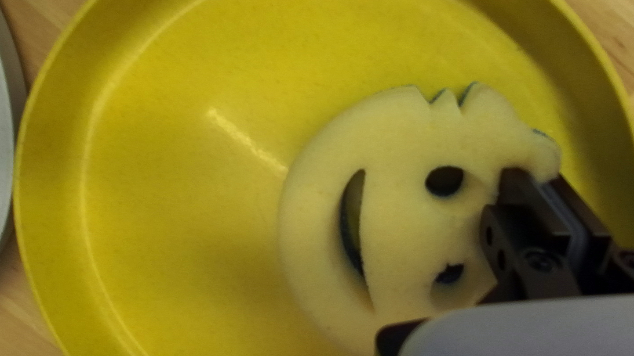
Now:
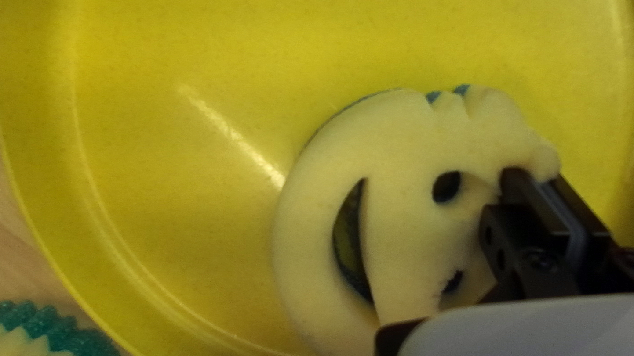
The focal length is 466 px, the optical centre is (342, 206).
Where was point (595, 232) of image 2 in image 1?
on the gripper
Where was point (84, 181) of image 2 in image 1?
[102, 300]
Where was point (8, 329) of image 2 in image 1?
out of view
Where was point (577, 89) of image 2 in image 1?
hidden
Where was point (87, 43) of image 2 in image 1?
[99, 190]
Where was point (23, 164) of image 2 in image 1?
[51, 296]
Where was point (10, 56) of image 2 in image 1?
[36, 212]
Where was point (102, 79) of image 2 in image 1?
[112, 218]
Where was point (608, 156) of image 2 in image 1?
hidden
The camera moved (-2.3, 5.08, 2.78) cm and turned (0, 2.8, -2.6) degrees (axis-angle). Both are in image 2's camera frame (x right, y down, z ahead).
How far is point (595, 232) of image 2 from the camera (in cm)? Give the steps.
Match in image 1: it moves with the camera, so can't triangulate
Estimated depth ≈ 11.7 cm
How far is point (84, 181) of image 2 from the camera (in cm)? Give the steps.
Match in image 1: (102, 300)
Lens distortion: small
Corrected for the turn = (102, 300) rotated by (0, -2.8, 2.6) degrees = (68, 291)
Disparity in y = 291 − 181 = 110 px
Pixels from centre = 291 − 206 = 85 px
Depth = (focal length × move down − pixels from centre × move ahead) / disparity = (466 × 5.08 − 85 × 2.78) / 110 = (2367.28 − 236.3) / 110 = 2130.98 / 110 = 19.4 cm
